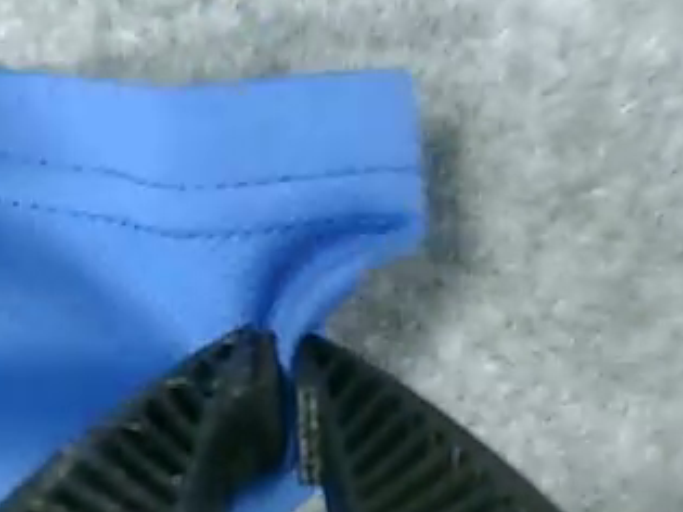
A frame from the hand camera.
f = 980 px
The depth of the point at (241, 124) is 131 millimetres.
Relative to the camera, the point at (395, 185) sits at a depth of 132 millimetres.
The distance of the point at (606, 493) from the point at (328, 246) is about 64 millimetres.
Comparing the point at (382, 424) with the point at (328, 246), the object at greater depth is the point at (328, 246).
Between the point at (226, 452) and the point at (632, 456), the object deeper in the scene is the point at (632, 456).
